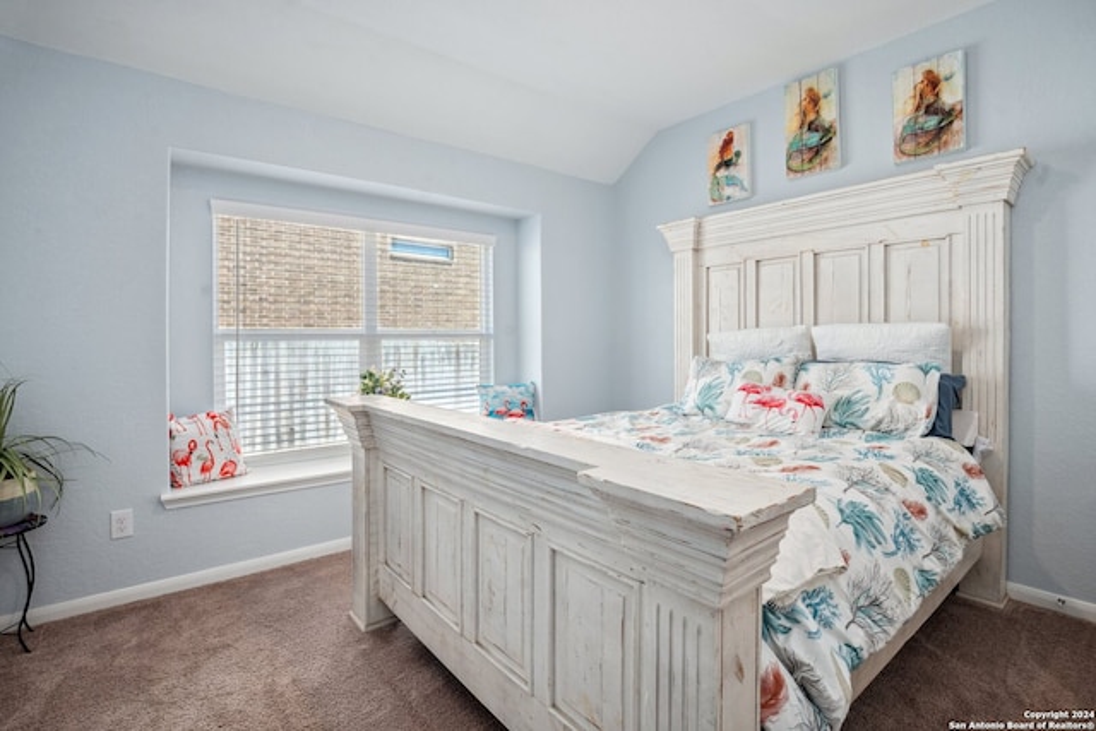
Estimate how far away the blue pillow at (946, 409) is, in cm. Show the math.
Opposite edges: (954, 373), (941, 438)
True span ≈ 27.7 cm
Span in pixels = √((954 − 941)² + (438 − 373)²) = 66 px
Focal length ≈ 540 px
Depth = focal length × true span ÷ span in pixels = 540 × 27.7 ÷ 66 = 226.6 cm
